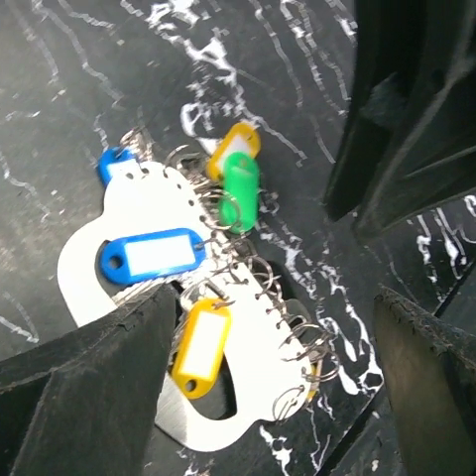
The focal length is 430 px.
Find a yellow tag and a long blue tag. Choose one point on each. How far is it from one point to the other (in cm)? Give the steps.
Yellow tag: pixel (194, 372), depth ≈ 20.1 cm
Long blue tag: pixel (148, 257), depth ≈ 19.8 cm
Difference across the image ≈ 5.8 cm
Depth difference = 20.1 − 19.8 = 0.3 cm
Distance = √(difference across the image² + depth difference²) = √(5.8² + 0.3²) = 5.8 cm
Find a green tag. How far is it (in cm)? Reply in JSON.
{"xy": [241, 171], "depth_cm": 24.8}
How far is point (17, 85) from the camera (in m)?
0.190
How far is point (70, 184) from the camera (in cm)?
19.4
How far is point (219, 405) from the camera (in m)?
0.212
